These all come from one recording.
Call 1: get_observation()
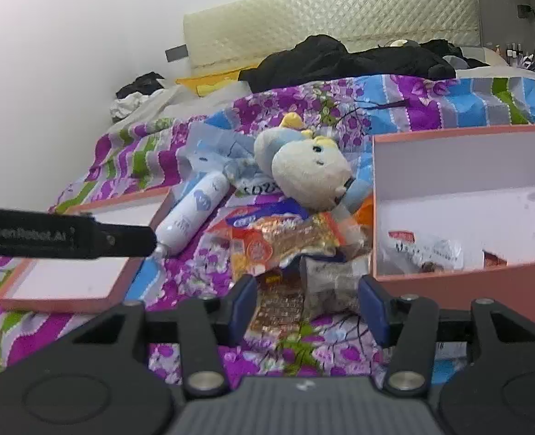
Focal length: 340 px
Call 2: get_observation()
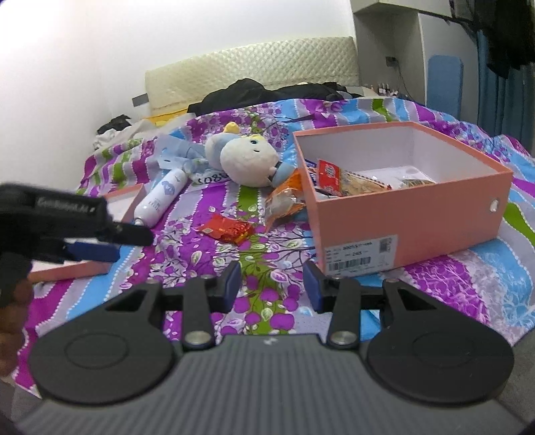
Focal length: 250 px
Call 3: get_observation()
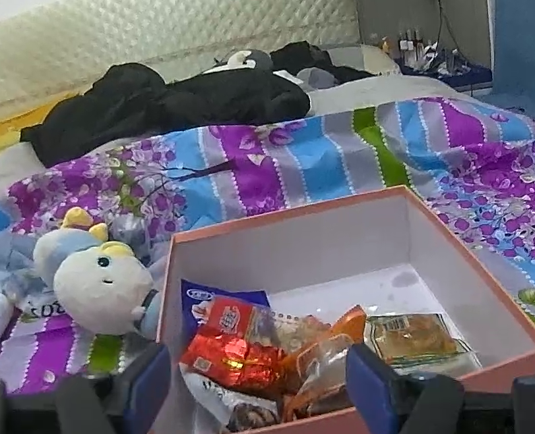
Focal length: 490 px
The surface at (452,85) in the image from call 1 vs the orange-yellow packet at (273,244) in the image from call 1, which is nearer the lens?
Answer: The orange-yellow packet at (273,244) in the image from call 1
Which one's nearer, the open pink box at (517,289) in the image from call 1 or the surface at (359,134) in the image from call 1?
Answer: The open pink box at (517,289) in the image from call 1
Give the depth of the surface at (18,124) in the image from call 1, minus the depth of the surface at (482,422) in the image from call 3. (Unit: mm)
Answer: 1156 millimetres
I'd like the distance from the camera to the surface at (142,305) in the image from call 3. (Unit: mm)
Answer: About 582 millimetres
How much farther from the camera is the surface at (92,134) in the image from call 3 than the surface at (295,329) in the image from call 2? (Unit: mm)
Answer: 840 millimetres
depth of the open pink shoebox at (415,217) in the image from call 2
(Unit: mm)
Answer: About 256 millimetres
